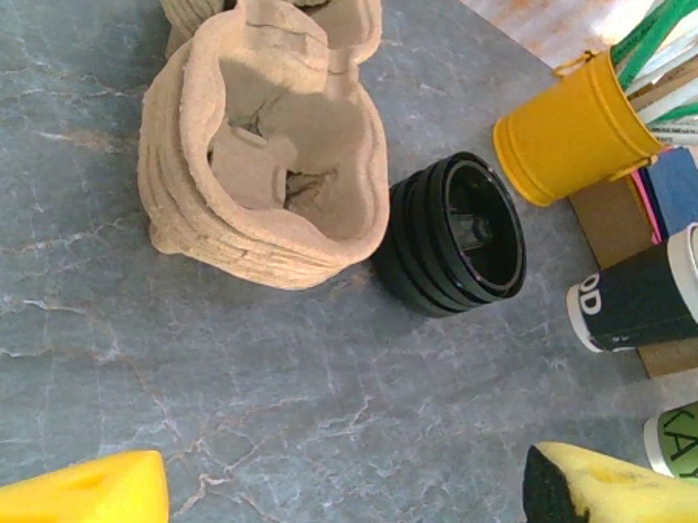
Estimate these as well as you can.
(1) With the photo rotated by one half turn, is the carrier to the left or right of the stacked cups?
Solution: right
(2) Scanning this photo from bottom to top, which do you reach first, the carrier or the stacked cups?
Solution: the stacked cups
(3) Would a student be correct in claiming the camera is closer to the stacked cups than to the carrier?
Solution: no
(4) If a scanner read this picture from top to bottom, which of the stacked cups or the carrier would get scanned last?
Solution: the stacked cups
(5) Of the statements the stacked cups is nearer or the carrier is nearer, regarding closeness to the lens, which one holds?
Solution: the carrier is nearer
(6) If the photo were rotated 360 degrees, which side would the stacked cups end up on, right or left?
Solution: right
